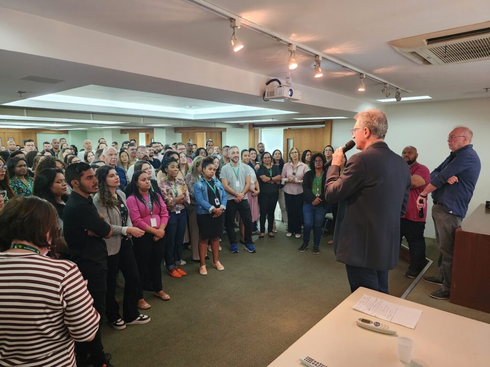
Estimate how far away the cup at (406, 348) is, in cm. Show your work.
Edges: (406, 337), (403, 362)
Physical span parallel to the image plane ≈ 10.5 cm
Span in pixels = √((406 − 403)² + (362 − 337)²) = 25 px
Focal length ≈ 330 px
Depth = focal length × physical span / span in pixels = 330 × 10.5 / 25 = 138.6 cm
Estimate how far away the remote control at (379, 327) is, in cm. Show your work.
Edges: (356, 321), (396, 332)
Physical span parallel to the image plane ≈ 19.9 cm
Span in pixels = √((396 − 356)² + (332 − 321)²) = 41 px
Depth = focal length × physical span / span in pixels = 330 × 19.9 / 41 = 160.2 cm
